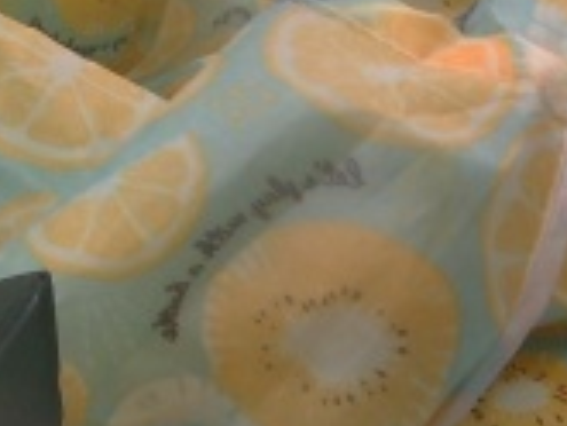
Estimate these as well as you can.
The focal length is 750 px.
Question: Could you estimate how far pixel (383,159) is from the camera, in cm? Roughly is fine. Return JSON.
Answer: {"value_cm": 14}

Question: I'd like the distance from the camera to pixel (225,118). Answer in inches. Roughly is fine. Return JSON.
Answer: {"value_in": 6}

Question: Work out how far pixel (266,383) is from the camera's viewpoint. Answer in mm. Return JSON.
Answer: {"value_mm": 142}

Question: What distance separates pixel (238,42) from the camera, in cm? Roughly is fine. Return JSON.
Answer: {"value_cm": 15}

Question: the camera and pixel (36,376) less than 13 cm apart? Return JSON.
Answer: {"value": true}

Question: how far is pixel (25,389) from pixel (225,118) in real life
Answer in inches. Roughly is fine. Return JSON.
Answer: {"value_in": 3}

